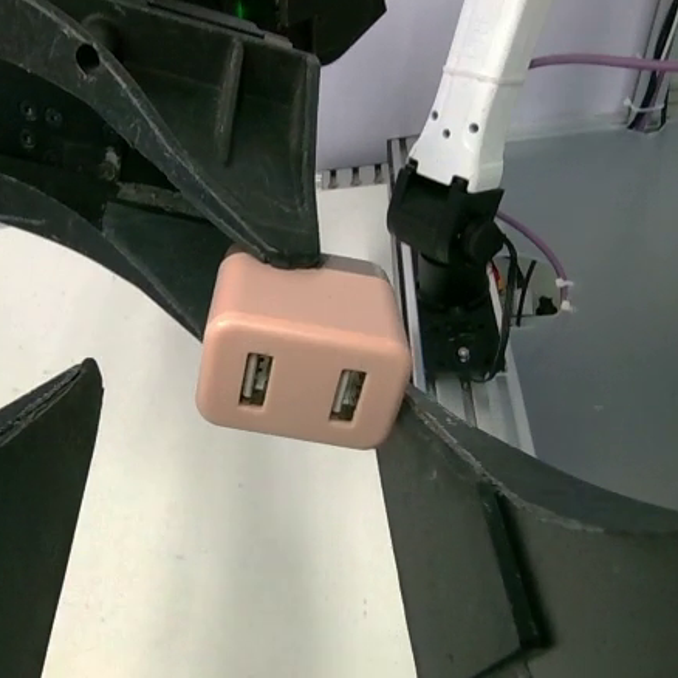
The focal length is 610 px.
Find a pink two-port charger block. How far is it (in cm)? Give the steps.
Location: (301, 370)
Endpoints: (204, 329), (410, 362)
Span in the image = sqrt((410 - 204)**2 + (362 - 329)**2) = 209 px
True span ~ 4.1 cm
Distance from the camera = focal length * true span / span in the image = 610 * 4.1 / 209 = 12.0 cm
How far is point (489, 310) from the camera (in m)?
0.557
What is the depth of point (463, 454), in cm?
9.2
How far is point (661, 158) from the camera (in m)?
0.672
